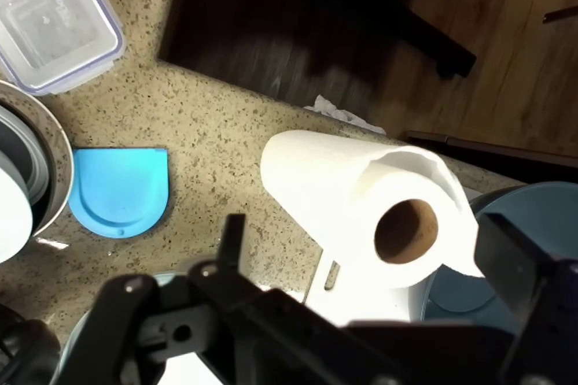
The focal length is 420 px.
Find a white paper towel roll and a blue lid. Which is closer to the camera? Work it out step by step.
White paper towel roll: at (311, 176), depth ≈ 31.8 cm
Blue lid: at (120, 189), depth ≈ 48.3 cm
Comparison: 31.8 < 48.3
Answer: white paper towel roll
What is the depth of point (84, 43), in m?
0.399
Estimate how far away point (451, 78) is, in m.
1.492
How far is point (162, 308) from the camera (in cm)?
10.9
